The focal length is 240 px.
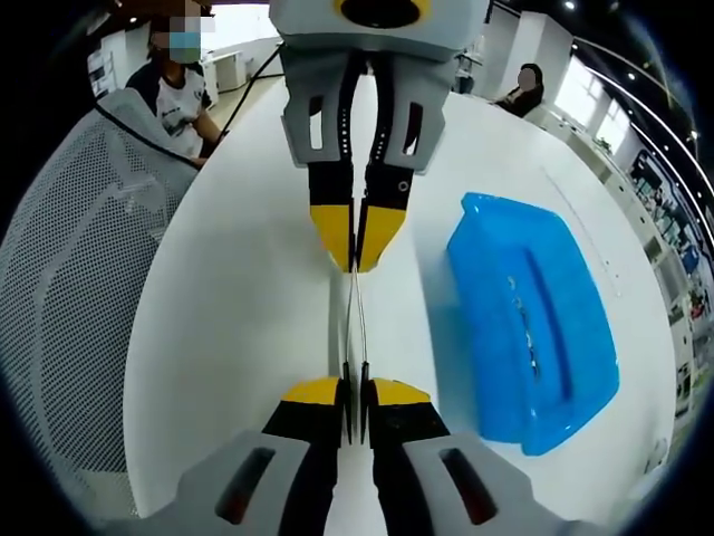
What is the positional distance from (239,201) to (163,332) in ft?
0.432

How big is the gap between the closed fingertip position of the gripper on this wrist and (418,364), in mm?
34

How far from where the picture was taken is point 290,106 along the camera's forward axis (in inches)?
3.43

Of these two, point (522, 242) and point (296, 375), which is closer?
point (296, 375)

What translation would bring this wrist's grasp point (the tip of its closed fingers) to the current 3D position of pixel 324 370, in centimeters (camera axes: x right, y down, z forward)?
(-2.4, -0.6, 0.2)

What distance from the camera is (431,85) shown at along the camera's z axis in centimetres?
8.0

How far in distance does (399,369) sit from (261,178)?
0.212 m

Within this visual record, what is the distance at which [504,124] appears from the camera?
46.0 cm

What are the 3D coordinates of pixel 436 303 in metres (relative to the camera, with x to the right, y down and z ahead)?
(0.054, 0.021, 0.158)

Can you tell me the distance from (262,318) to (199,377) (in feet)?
0.196

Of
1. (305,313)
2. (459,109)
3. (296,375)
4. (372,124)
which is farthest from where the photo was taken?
(459,109)

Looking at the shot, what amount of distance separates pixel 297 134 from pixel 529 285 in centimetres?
21.2

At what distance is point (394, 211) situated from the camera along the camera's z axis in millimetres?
117

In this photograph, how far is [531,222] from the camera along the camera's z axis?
0.538ft

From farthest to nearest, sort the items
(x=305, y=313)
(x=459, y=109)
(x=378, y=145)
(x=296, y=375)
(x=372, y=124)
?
(x=459, y=109) → (x=372, y=124) → (x=305, y=313) → (x=296, y=375) → (x=378, y=145)

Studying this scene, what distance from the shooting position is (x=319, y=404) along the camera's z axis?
3.03 inches

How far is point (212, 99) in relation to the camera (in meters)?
2.065

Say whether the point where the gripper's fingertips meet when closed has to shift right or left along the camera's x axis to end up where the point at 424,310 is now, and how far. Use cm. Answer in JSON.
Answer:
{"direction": "right", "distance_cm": 4.0}

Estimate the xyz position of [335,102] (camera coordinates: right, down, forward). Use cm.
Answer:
(-1.1, -7.9, 8.7)

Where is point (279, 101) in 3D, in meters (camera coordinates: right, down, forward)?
(-0.155, -0.335, 0.350)

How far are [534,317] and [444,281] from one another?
0.090 metres

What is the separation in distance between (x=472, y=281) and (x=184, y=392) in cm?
20.2

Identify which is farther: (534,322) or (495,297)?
(534,322)

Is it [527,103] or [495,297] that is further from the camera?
[527,103]

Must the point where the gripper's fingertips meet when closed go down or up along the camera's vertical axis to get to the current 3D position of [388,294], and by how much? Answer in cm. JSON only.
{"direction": "up", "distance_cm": 4.8}

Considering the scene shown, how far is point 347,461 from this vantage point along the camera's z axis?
0.327ft

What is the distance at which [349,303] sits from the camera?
0.497 ft
